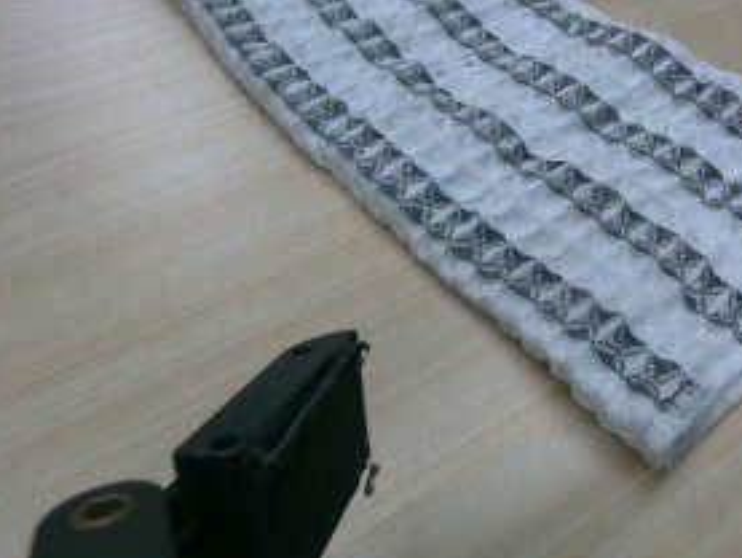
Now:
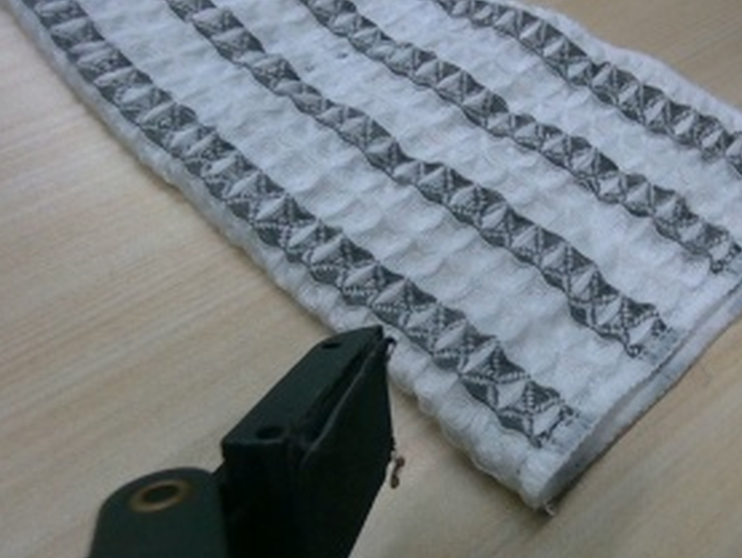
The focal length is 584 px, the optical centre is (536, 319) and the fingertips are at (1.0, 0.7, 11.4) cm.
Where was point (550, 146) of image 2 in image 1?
[660, 153]
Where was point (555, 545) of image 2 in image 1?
[672, 504]
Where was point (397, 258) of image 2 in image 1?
[526, 242]
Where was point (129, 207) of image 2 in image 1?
[285, 185]
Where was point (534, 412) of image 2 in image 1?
[656, 382]
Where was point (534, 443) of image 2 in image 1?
[660, 407]
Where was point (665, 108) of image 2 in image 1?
out of view
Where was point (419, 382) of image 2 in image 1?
[552, 348]
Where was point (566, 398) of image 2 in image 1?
[686, 371]
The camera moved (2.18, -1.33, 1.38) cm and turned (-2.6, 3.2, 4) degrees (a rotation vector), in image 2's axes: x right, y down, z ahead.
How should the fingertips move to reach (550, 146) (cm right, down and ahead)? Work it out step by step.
In image 1: (660, 153)
Lens distortion: small
With the camera's turn undone = (660, 153) rotated by (2.6, -3.2, -4) degrees = (615, 119)
Shift in x = 615 - 550 = 65 px
Pixels from centre = 615 - 536 = 79 px
Depth = (focal length × move right - pixels from centre × move ahead) / shift = (584 × 2.18 - 79 × 1.38) / 65 = (1273.12 - 109.02) / 65 = 1164.1 / 65 = 17.9 cm
Right of the camera = (x - centre x) × depth / focal length = (550 - 536) × 17.9 / 584 = 0.4 cm
Down from the camera = (y - centre y) × depth / focal length = (146 - 319) × 17.9 / 584 = -5.3 cm
From the fingertips = (right, down, depth) - fingertips = (0.4, -5.3, 17.9) - (1.0, 0.7, 11.4) = (-0.6, -6.0, 6.5) cm
Is that point where the fingertips would close? no
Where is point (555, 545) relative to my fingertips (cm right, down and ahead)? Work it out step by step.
In image 1: (672, 504)
Lens distortion: small
With the camera's turn undone = (672, 504) rotated by (2.6, -3.2, -4) degrees = (648, 465)
Shift in x = 648 - 555 = 93 px
Pixels from centre = 648 - 536 = 112 px
Depth = (focal length × move right - pixels from centre × move ahead) / shift = (584 × 2.18 - 112 × 1.38) / 93 = (1273.12 - 154.56) / 93 = 1118.56 / 93 = 12.0 cm
Right of the camera = (x - centre x) × depth / focal length = (555 - 536) × 12.0 / 584 = 0.4 cm
Down from the camera = (y - centre y) × depth / focal length = (545 - 319) × 12.0 / 584 = 4.6 cm
From the fingertips = (right, down, depth) - fingertips = (0.4, 4.6, 12.0) - (1.0, 0.7, 11.4) = (-0.6, 3.9, 0.6) cm
Is that point where the fingertips would close? no
